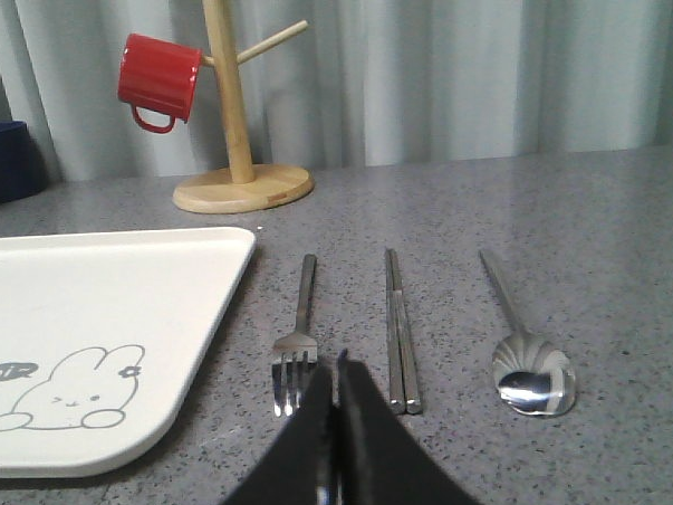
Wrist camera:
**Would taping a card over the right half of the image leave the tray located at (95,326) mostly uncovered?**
yes

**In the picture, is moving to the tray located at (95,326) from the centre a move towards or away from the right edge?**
away from

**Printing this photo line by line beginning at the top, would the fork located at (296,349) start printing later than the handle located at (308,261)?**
yes

